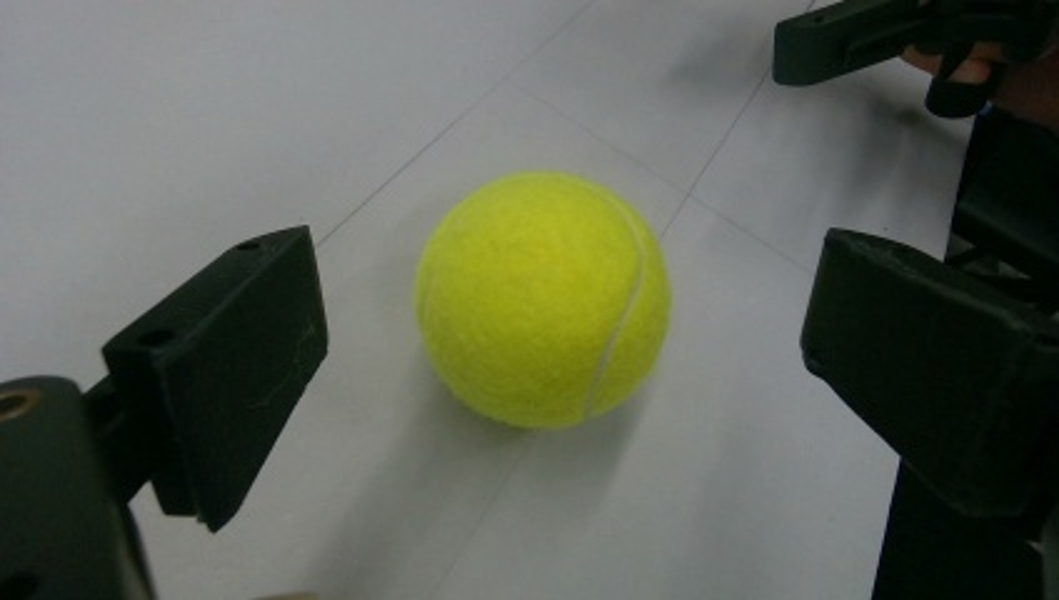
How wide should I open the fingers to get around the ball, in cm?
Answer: 6.2
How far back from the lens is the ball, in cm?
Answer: 11.6
